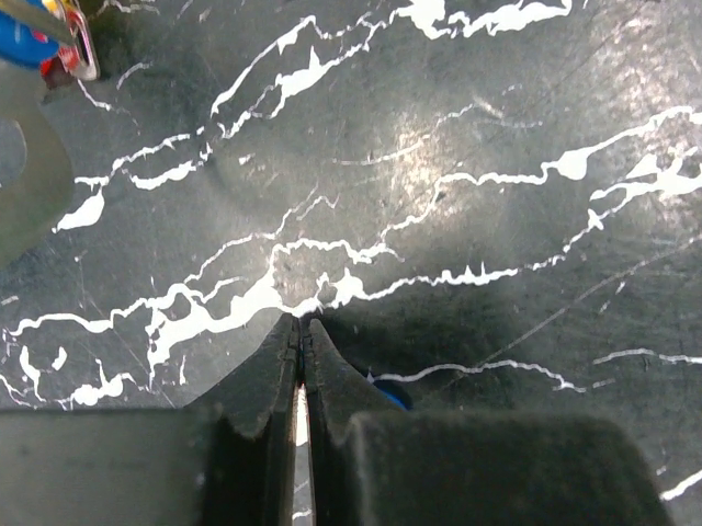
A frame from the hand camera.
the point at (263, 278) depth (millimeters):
155
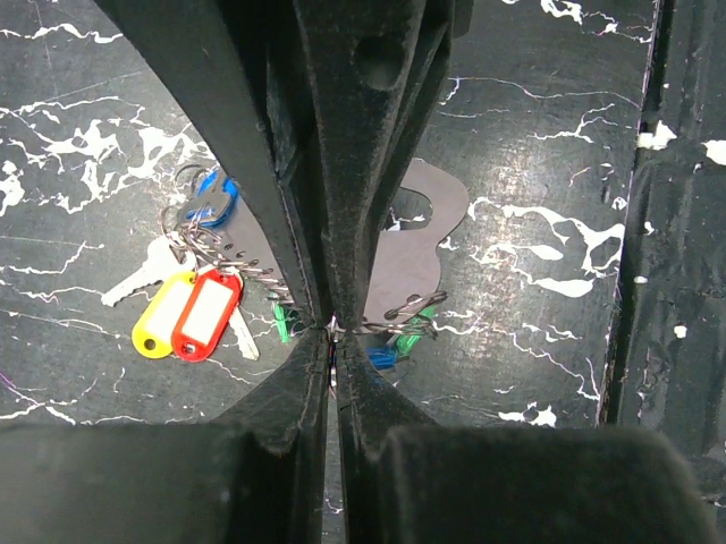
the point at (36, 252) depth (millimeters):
249
